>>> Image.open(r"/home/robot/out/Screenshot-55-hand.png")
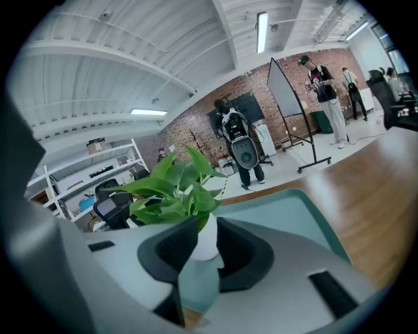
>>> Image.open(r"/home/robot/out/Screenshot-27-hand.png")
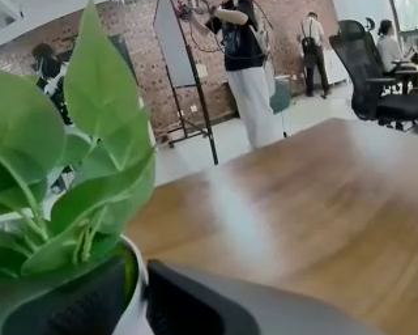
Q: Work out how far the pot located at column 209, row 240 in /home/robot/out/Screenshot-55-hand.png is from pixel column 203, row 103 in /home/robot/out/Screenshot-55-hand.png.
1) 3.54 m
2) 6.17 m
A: 1)
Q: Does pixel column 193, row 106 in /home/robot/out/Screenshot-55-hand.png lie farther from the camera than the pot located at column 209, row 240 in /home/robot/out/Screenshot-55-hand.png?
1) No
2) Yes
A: 2)
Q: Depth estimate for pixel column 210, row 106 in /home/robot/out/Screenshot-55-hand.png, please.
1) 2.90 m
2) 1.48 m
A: 1)
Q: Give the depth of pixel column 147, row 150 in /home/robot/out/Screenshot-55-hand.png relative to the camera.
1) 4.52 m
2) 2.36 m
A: 1)
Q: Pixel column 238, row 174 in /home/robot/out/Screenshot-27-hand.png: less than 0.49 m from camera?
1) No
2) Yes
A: 2)
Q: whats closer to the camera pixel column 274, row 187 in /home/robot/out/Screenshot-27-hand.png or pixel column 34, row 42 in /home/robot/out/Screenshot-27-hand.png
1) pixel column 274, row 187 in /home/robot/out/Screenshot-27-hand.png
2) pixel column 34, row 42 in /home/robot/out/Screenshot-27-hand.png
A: 1)
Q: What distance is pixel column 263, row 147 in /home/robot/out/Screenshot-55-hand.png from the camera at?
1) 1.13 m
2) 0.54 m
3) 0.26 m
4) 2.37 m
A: 4)
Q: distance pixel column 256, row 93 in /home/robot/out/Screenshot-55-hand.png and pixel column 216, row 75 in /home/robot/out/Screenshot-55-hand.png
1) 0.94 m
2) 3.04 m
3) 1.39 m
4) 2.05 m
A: 3)
